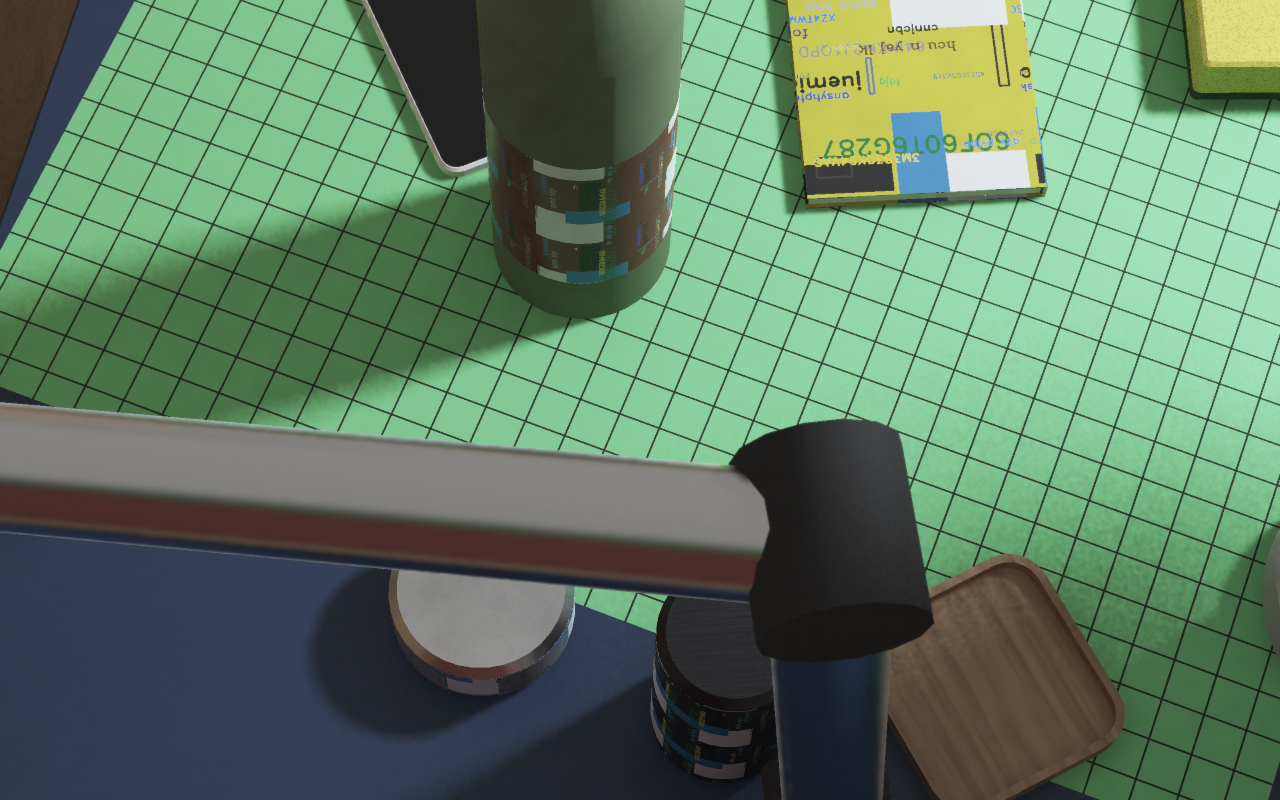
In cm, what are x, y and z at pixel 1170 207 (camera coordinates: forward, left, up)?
(136.2, -26.5, 9.6)

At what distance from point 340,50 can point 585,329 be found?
0.657 ft

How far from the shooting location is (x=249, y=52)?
4.552ft

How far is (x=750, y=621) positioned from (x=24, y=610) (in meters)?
0.356

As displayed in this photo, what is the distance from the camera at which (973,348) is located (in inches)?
52.33

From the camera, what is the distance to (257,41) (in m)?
1.390

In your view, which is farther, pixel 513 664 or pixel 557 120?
pixel 513 664

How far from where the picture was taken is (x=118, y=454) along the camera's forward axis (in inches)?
32.62

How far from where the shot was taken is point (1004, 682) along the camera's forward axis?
1259 mm

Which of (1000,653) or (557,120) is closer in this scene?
(557,120)

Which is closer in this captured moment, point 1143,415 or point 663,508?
point 663,508

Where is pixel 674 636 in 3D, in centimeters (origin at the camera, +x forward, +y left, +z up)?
(114.0, -1.4, -9.9)

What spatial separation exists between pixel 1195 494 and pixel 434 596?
1.205ft

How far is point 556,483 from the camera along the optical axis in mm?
806

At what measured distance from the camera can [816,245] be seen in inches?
53.14

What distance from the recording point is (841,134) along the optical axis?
1362 millimetres

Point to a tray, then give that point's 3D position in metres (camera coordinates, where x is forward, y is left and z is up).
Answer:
[999, 687], at (1.258, -0.166, -0.133)

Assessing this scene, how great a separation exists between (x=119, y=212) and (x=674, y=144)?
29.8 cm
